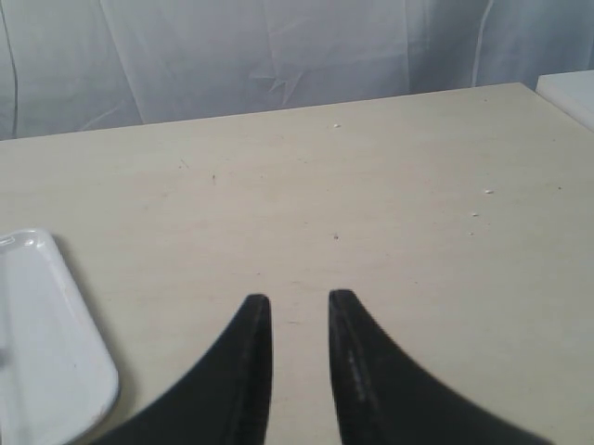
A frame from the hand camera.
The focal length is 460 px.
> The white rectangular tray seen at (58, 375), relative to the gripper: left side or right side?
left
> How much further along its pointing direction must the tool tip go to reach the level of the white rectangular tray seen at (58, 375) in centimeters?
14.4
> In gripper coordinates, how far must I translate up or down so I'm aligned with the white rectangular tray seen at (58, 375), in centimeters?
13.5 down
